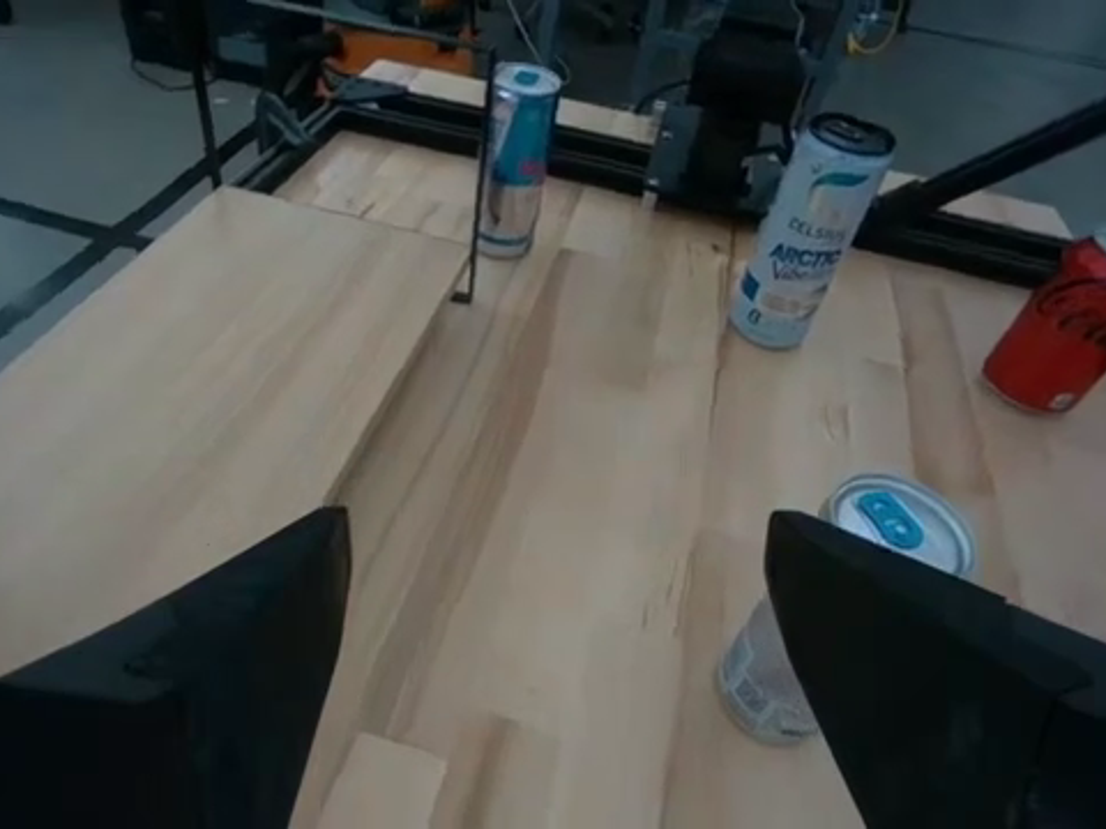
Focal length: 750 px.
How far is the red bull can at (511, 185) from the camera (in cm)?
55.2
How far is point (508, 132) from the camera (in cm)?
53.7
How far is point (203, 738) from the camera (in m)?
0.063
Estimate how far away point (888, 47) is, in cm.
407.3
